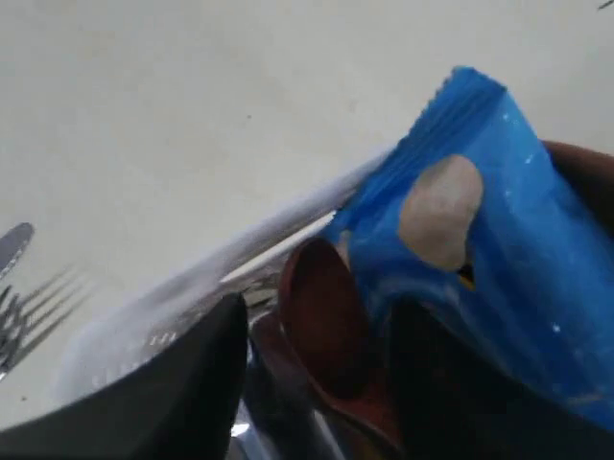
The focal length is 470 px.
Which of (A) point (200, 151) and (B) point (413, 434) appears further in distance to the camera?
(A) point (200, 151)

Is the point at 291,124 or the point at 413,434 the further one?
the point at 291,124

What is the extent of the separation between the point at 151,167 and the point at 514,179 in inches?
7.19

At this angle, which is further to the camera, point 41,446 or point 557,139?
point 557,139

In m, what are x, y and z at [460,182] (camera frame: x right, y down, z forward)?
(0.032, -0.006, 0.100)

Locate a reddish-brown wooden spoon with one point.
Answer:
(327, 350)

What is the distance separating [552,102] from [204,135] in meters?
0.17

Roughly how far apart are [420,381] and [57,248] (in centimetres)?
19.8

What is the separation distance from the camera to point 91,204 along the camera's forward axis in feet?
0.76

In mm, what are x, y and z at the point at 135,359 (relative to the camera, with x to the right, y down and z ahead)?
(-77, 67, 216)

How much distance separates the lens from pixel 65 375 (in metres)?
0.22

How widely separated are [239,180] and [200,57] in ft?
0.23

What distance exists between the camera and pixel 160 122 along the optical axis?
9.34 inches

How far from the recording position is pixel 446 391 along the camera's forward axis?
0.253 feet

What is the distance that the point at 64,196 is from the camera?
0.768ft

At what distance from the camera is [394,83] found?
23.0 centimetres

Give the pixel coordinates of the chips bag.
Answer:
(498, 249)

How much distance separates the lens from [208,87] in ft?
0.78

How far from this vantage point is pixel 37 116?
0.24 meters
